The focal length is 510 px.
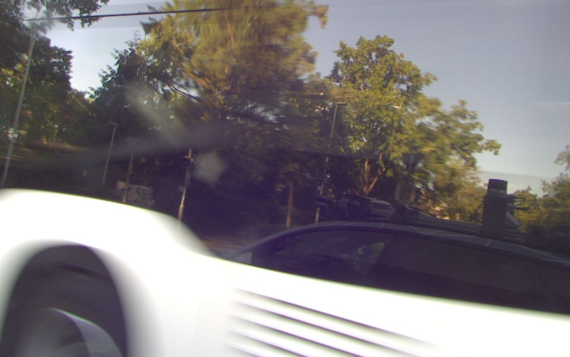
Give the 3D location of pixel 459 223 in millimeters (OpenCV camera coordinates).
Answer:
(493, 121, 1457)

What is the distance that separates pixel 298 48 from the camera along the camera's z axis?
1.82 metres

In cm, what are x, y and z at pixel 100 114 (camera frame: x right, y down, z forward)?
(-165, -55, 449)

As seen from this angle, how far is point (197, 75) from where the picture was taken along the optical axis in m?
5.11

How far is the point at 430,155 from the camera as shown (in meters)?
1.55

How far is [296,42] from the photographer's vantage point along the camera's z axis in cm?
177

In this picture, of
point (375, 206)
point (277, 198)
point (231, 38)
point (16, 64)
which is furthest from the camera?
point (16, 64)

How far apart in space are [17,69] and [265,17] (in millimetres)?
5632

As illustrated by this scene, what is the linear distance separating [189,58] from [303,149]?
0.63 meters

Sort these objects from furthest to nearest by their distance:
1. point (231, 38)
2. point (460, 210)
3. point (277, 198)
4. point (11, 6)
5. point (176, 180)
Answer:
point (11, 6), point (231, 38), point (176, 180), point (277, 198), point (460, 210)

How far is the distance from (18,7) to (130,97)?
1409mm

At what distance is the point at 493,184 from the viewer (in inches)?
56.1

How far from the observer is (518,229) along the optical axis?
1.36 metres

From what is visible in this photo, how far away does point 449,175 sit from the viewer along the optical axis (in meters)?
1.41

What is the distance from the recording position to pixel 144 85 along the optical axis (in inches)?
215

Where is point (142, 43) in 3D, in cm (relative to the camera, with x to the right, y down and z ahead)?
(-138, -126, 488)

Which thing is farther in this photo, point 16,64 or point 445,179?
point 16,64

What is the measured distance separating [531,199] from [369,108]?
1.72 feet

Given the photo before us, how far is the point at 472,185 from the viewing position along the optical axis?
1.45 meters

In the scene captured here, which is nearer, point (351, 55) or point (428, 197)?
point (428, 197)

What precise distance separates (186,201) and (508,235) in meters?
3.92

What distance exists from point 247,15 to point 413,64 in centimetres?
64

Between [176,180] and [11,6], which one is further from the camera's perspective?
[11,6]
